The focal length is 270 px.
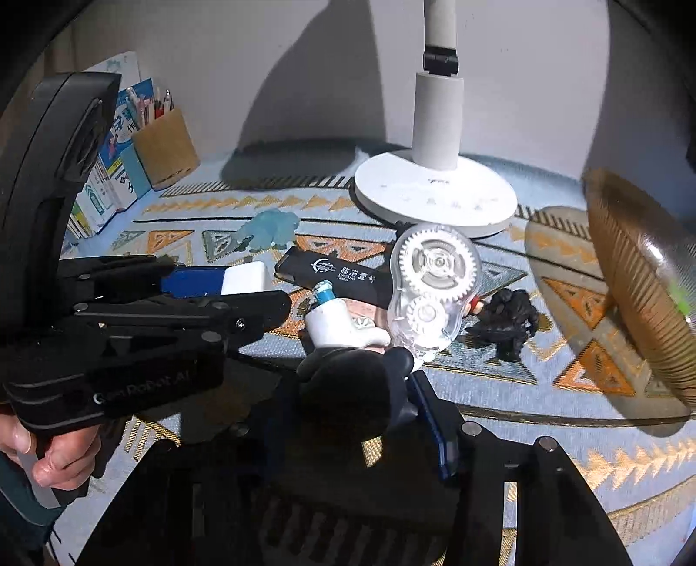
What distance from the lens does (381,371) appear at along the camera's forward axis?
9.6 cm

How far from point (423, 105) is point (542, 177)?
18.7cm

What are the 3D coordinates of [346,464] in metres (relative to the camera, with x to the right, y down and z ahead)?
(-0.002, 0.069, 0.105)

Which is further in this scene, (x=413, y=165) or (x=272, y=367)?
(x=413, y=165)

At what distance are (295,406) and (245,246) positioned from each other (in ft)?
0.504

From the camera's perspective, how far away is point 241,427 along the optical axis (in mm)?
75

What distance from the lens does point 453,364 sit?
0.131 m

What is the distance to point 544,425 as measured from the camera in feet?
0.337

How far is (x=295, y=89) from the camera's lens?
0.840ft

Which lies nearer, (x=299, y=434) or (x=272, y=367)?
(x=299, y=434)

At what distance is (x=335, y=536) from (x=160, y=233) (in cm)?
31.8

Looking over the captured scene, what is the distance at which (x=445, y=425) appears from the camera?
0.253 feet

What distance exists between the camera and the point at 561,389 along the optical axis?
11.2cm

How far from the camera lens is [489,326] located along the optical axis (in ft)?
0.403

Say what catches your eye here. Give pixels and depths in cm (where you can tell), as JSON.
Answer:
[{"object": "black-and-white figurine", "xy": [348, 362], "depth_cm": 9.8}, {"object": "tan pen holder", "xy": [165, 148], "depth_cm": 28.7}, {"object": "clear correction-tape dispenser", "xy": [431, 288]}]

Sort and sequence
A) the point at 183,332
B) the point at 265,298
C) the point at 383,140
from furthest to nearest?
the point at 383,140, the point at 265,298, the point at 183,332

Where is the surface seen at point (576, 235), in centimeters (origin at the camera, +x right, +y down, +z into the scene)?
(22.7, -7.3, 19.2)

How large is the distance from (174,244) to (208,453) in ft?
0.757
